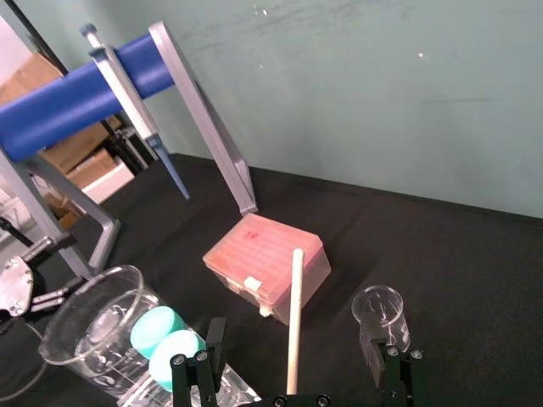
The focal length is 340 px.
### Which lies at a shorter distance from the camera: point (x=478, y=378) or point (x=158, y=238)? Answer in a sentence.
Comparing how far point (x=478, y=378) and point (x=158, y=238) are from the camera, the nearer is point (x=478, y=378).

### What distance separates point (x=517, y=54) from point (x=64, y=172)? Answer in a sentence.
distance from point (x=517, y=54) to point (x=64, y=172) is roughly 186.6cm

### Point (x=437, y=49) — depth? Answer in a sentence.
Relative to the camera, point (x=437, y=49) sits at a depth of 53.8cm.

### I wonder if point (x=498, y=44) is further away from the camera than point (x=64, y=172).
no

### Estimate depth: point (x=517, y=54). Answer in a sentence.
The camera sees point (x=517, y=54) at a depth of 47.2cm.

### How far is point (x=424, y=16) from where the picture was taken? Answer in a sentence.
Point (x=424, y=16) sits 51.7cm from the camera.

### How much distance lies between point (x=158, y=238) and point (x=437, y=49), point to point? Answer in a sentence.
Going straight from point (x=158, y=238) to point (x=437, y=49) covers 55.8cm.

